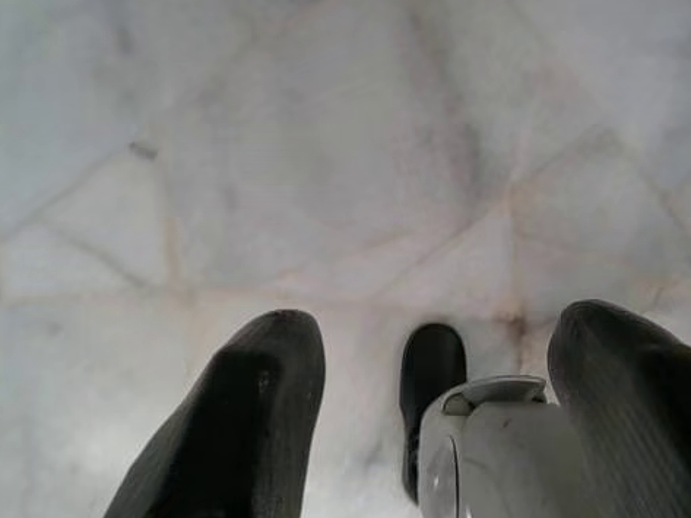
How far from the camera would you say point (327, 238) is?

The depth is 67.4 centimetres.

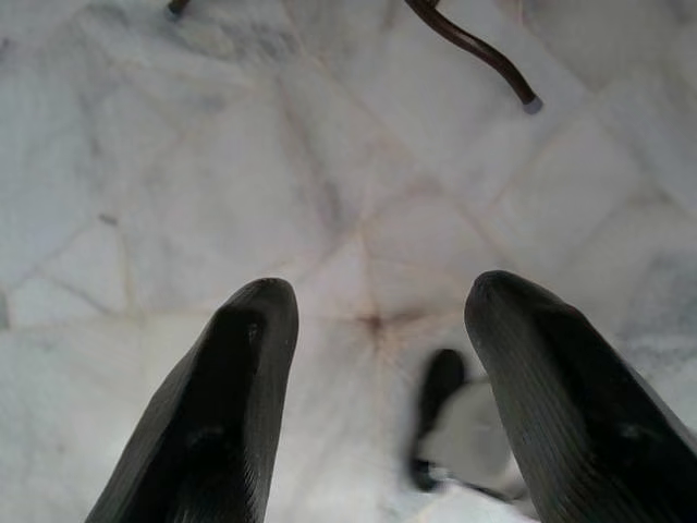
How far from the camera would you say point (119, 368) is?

The depth is 69.0 centimetres.

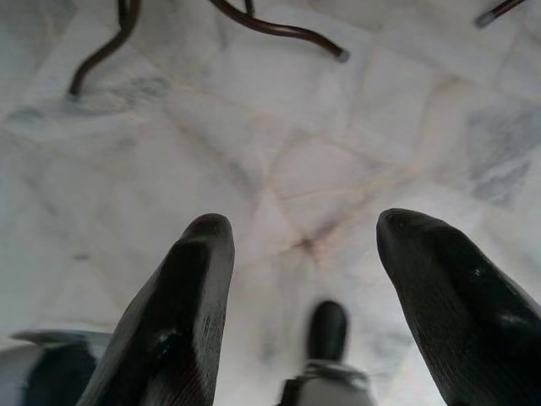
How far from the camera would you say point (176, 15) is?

The depth is 86.0 centimetres.

